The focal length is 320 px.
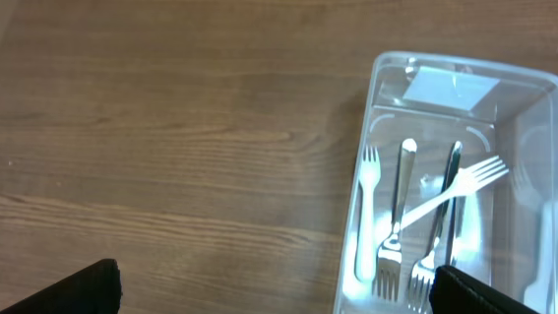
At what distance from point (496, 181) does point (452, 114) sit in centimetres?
9.6

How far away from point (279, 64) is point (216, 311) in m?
0.327

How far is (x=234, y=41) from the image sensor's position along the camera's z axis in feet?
1.543

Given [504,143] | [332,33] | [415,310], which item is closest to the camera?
[415,310]

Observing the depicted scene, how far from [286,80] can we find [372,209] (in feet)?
0.676

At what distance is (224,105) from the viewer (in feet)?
1.437

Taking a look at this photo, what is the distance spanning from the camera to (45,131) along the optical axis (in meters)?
0.446

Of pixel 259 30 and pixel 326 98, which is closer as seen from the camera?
pixel 326 98

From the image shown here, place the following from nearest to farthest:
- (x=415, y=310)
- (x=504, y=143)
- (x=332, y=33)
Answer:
1. (x=415, y=310)
2. (x=504, y=143)
3. (x=332, y=33)

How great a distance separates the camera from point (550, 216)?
0.973 ft

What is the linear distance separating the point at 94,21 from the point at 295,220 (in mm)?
442

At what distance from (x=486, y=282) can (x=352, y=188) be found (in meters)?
0.178

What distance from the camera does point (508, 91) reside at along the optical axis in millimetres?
340

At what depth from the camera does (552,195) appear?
0.296 meters

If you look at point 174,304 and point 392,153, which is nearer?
point 174,304

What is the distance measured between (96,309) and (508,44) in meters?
0.543

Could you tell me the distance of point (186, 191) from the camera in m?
0.404

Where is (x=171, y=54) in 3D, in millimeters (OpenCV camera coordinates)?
(-158, -151, 471)

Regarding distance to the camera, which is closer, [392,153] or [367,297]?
[367,297]

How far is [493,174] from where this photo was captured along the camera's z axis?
1.256 feet

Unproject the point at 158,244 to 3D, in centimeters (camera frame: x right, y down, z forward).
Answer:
(-14.6, 10.7, 38.5)

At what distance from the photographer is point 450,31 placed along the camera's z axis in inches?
17.74

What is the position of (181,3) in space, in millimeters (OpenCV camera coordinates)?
(-152, -240, 500)
